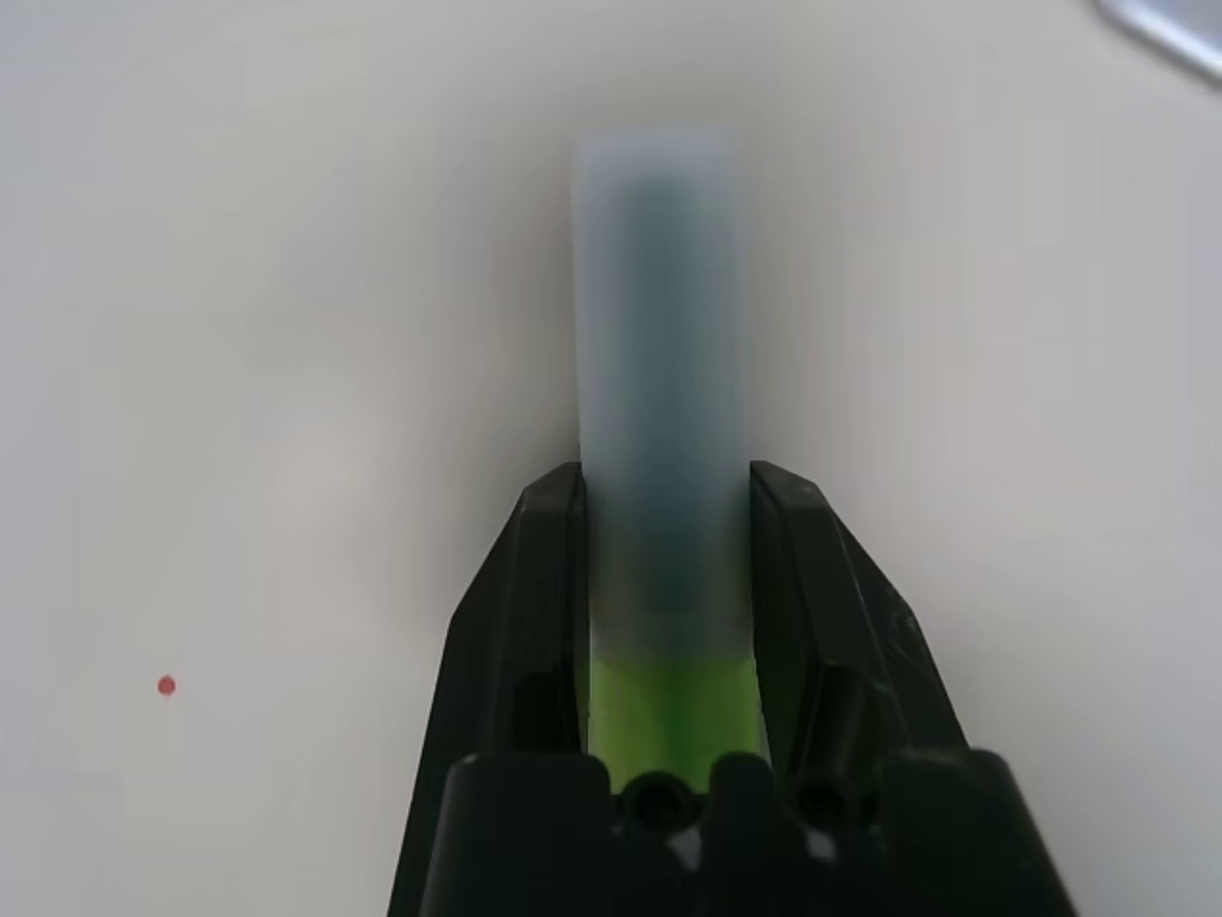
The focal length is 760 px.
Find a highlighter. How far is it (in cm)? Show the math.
Position in the image: (657, 413)
Opposite edges: (582, 462), (748, 457)
Size in the image = sqrt((748 - 582)^2 + (462 - 457)^2) = 166 px
Actual size ≈ 2.5 cm
Distance = focal length * actual size / size in the image = 760 * 2.5 / 166 = 11.4 cm
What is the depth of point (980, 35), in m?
0.131
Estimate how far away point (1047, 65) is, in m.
0.129
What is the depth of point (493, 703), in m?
0.074
